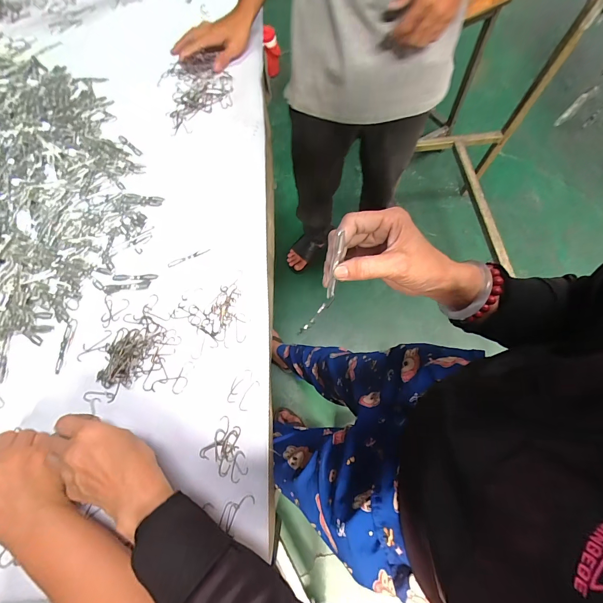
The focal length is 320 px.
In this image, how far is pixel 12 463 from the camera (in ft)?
1.08

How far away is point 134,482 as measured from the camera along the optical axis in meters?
0.29

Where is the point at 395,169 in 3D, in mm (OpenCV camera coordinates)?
(278, -392, 938)

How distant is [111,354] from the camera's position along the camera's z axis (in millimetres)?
427

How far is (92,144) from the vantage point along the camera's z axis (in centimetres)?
56.2

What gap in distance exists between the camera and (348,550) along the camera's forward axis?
1.374 ft

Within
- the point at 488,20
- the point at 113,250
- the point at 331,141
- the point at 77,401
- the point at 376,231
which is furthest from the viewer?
the point at 488,20

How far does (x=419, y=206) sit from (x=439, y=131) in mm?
410

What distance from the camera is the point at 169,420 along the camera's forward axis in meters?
0.41

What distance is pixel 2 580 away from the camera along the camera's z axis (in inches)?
13.58

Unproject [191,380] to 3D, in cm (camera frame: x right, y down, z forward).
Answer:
(-14.9, 10.7, 42.7)

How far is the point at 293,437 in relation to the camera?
23.23 inches

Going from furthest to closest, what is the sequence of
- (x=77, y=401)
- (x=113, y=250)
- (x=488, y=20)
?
1. (x=488, y=20)
2. (x=113, y=250)
3. (x=77, y=401)

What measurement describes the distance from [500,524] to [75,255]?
1.923 ft

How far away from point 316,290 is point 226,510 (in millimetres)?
1023

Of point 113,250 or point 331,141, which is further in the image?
point 331,141

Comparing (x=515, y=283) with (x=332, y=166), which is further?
(x=332, y=166)

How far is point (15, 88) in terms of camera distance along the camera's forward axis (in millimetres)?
608

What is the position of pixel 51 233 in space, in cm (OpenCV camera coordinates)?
(-39.2, -10.7, 49.6)

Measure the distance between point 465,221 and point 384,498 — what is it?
1285 mm

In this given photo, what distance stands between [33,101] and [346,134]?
62.9cm

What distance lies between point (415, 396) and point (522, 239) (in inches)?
61.32

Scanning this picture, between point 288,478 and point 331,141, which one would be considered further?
point 331,141
